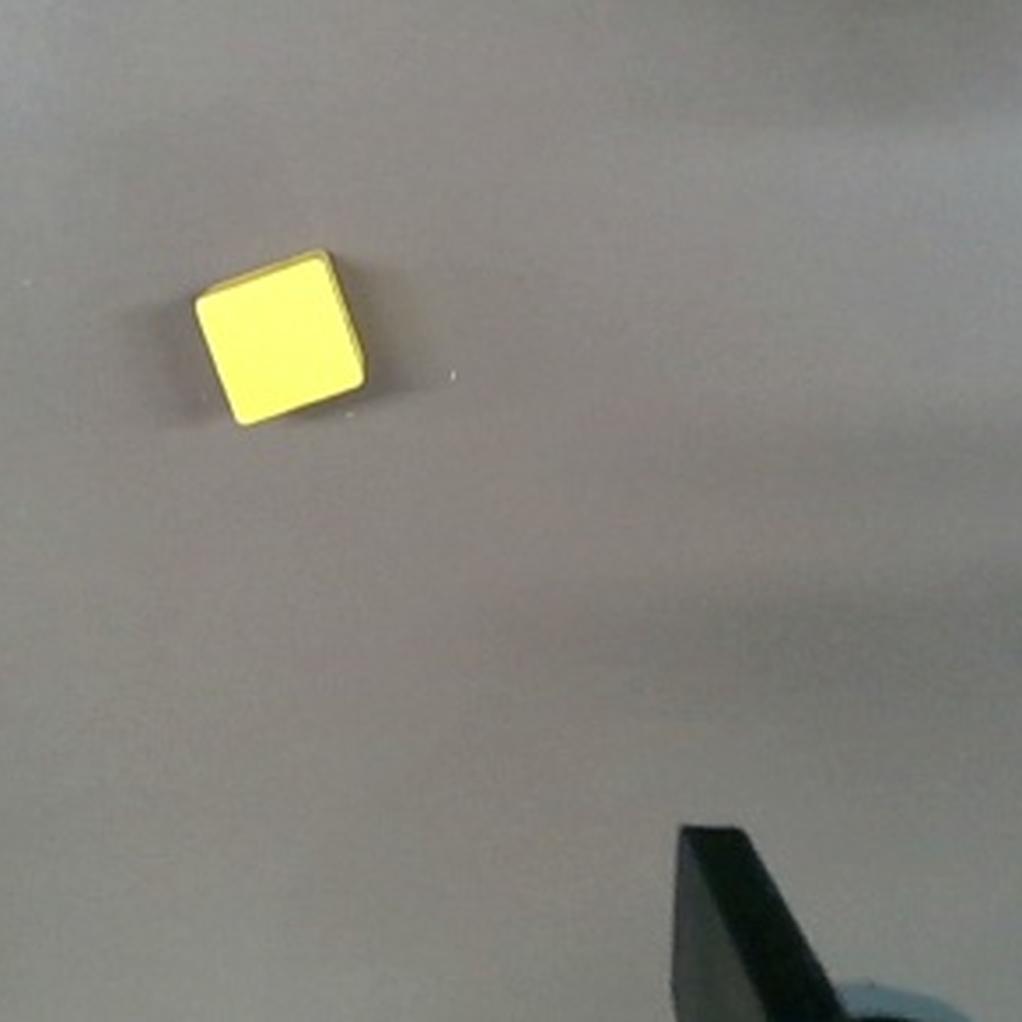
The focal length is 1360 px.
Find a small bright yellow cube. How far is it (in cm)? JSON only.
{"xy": [274, 323], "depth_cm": 48.4}
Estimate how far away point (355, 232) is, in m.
0.53
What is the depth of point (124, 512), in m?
0.55
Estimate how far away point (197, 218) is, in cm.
52.9
